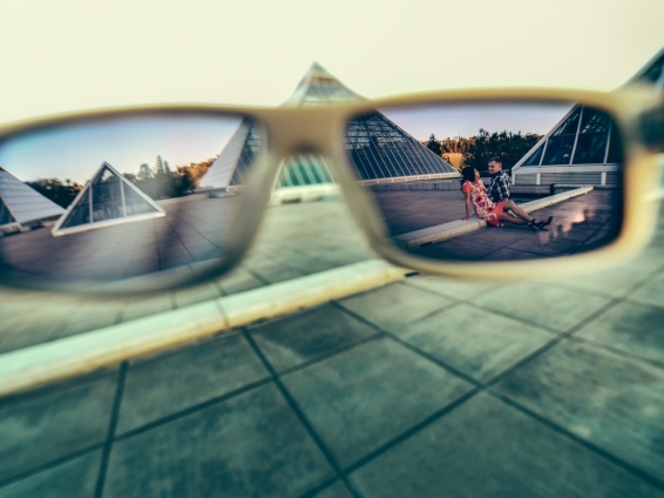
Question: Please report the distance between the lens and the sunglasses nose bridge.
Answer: 7.5cm.

